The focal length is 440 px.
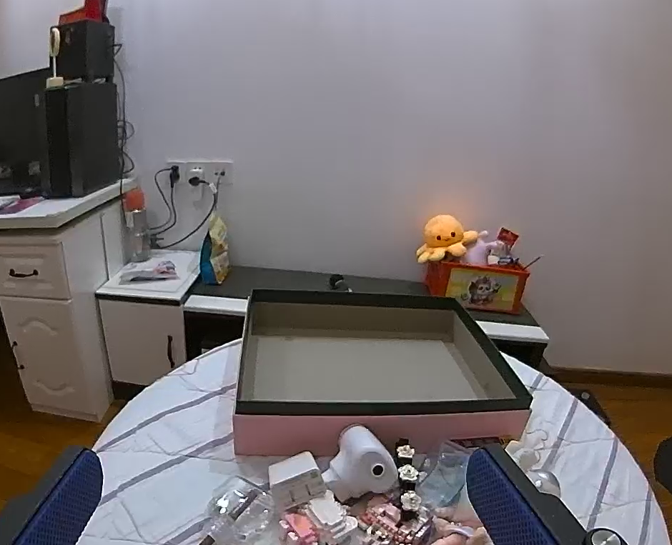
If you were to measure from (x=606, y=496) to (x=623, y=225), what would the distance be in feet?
5.321

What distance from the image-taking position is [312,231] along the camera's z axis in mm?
1600

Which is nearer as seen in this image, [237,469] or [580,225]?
[237,469]

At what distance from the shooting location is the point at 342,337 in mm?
570

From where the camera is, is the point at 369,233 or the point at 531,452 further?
the point at 369,233

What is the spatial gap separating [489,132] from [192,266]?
1.157m

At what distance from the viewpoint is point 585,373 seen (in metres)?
1.809

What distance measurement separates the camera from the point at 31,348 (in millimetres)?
1156

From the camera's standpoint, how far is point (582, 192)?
153.4 centimetres

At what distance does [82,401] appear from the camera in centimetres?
124.4

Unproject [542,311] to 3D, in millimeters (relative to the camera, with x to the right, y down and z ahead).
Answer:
(877, 144, 1711)

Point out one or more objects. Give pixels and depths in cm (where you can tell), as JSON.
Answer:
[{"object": "monitor", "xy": [2, 133], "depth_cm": 126.1}, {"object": "striped cloth", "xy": [177, 466], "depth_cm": 33.2}, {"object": "white adapter", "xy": [295, 480], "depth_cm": 29.7}, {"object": "clear bottle", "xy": [238, 512]}]

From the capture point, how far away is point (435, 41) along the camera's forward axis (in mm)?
1357

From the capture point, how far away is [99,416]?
1.287m

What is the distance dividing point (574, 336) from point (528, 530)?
6.506 feet

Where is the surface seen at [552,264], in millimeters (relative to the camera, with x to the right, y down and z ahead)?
(884, -51, 1642)

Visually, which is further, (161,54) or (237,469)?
(161,54)

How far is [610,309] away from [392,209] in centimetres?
110.9
